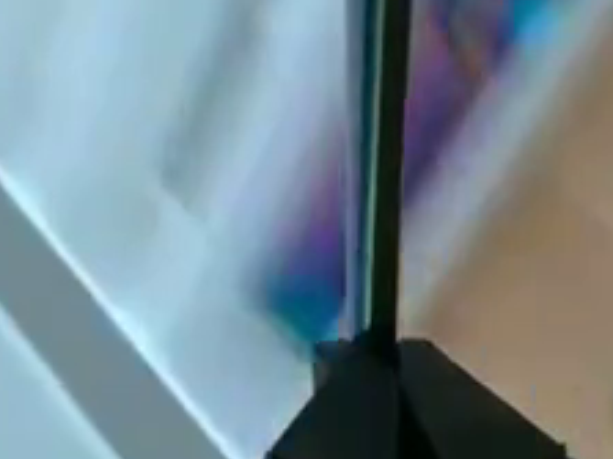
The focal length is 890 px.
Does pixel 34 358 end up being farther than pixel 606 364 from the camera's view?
Yes

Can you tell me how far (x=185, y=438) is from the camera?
32.7 cm

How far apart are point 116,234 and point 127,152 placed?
0.086 feet

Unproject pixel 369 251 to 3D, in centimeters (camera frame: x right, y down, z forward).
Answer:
(0.8, 0.3, 10.7)

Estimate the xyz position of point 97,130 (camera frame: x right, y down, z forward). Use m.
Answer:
(-0.065, -0.031, 0.281)

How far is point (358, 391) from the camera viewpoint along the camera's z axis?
0.285 ft

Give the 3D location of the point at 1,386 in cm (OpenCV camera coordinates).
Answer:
(-12.7, 6.5, 37.3)

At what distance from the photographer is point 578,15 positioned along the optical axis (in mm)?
191

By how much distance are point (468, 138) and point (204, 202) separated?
0.089 m

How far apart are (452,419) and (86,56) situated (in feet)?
0.737

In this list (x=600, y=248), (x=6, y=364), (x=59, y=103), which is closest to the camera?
(x=600, y=248)

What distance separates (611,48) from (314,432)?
0.485 ft

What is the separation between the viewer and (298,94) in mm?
243

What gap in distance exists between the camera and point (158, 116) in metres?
0.270

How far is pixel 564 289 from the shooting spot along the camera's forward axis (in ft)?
0.709

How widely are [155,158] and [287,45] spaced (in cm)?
5.7

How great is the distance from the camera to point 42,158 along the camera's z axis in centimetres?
29.3

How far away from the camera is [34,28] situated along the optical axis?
0.289 meters

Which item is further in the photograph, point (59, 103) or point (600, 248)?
point (59, 103)

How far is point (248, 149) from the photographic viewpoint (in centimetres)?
25.5

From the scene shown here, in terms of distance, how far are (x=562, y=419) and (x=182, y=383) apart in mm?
107

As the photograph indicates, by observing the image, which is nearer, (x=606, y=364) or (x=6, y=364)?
(x=606, y=364)

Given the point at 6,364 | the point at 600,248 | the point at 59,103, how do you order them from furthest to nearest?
the point at 6,364 → the point at 59,103 → the point at 600,248
